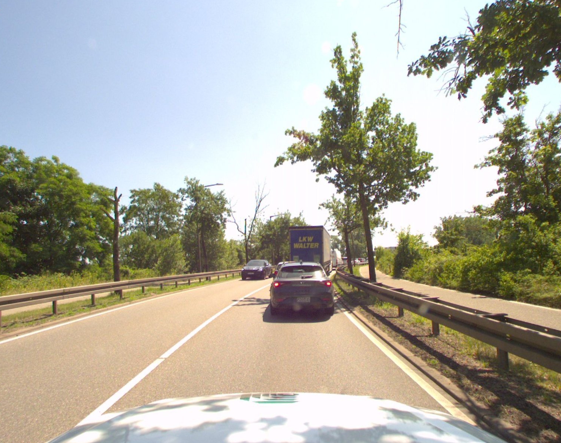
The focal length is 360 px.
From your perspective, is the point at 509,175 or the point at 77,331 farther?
the point at 509,175

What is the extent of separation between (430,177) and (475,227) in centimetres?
282

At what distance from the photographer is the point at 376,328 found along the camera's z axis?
23.8ft

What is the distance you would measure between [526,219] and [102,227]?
99.9 ft

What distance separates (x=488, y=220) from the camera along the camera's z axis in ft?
50.5

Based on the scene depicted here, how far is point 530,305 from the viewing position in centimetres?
884

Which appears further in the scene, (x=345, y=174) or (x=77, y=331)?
(x=345, y=174)

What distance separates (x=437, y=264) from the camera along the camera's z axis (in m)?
16.8

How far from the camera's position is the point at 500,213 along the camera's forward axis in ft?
44.9

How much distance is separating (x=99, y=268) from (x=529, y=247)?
2861 cm

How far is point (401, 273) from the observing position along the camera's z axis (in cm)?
2281

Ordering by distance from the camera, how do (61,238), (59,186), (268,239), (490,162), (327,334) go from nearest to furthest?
(327,334) < (490,162) < (59,186) < (61,238) < (268,239)

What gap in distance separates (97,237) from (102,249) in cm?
117

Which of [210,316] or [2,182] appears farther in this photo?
[2,182]

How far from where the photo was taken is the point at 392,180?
46.5 ft

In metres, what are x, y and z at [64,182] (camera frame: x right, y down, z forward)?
(-17.29, -3.01, 28.53)

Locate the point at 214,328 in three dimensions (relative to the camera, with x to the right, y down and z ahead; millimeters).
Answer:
(-1473, 2343, 7770)

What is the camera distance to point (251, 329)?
7594 mm

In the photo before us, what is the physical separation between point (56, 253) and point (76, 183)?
20.3ft

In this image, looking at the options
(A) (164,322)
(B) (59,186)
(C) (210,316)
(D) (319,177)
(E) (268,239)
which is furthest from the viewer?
(E) (268,239)

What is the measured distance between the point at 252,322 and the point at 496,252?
837 centimetres

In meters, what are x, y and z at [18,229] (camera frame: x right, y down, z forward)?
(-20.33, 0.61, 27.20)

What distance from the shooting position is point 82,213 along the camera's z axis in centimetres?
2888
